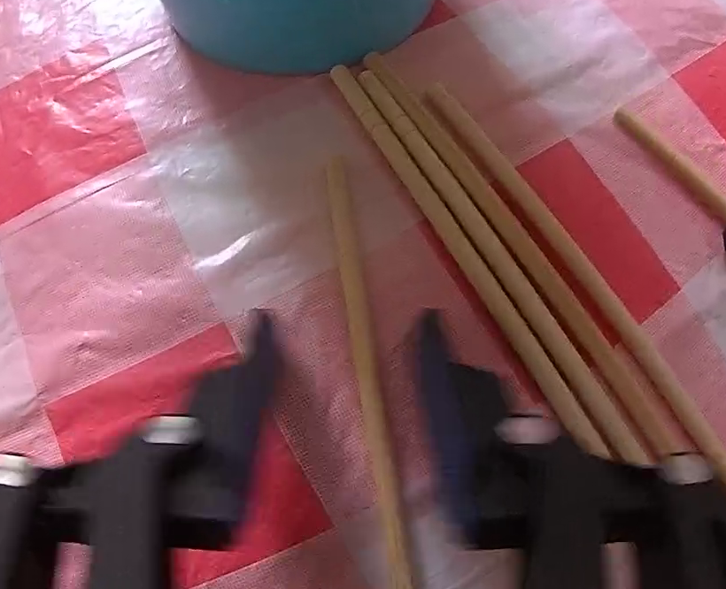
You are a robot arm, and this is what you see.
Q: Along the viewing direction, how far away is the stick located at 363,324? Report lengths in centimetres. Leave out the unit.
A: 13.4
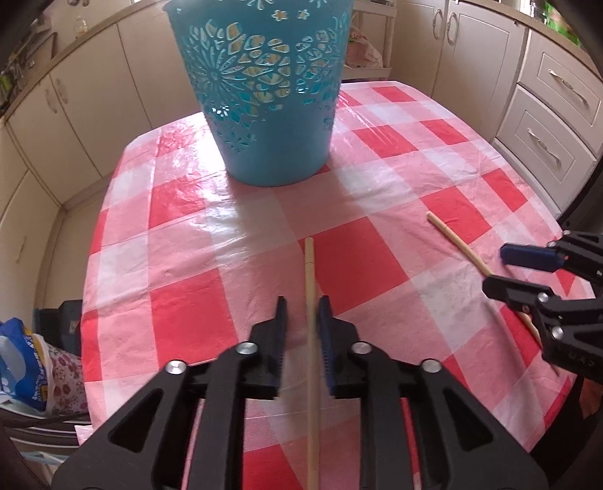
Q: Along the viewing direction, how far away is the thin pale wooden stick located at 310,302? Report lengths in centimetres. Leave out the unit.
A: 13.2
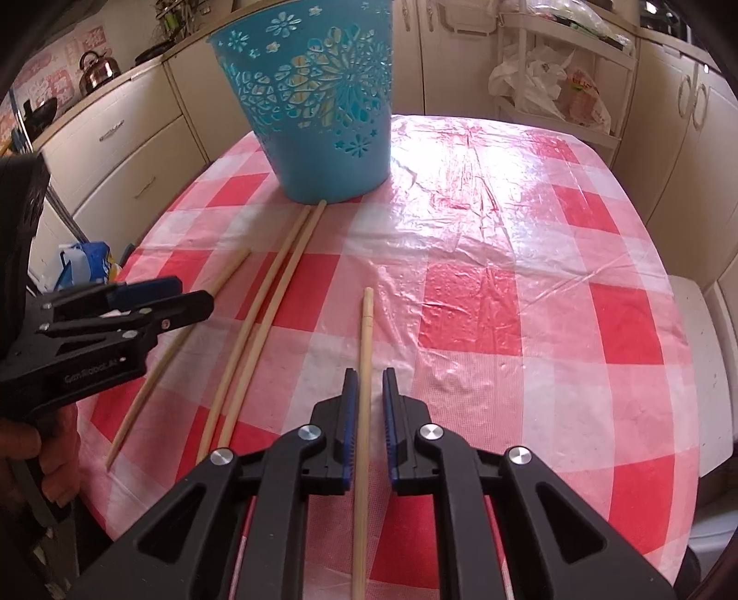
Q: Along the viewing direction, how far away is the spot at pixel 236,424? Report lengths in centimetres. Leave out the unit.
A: 12.5
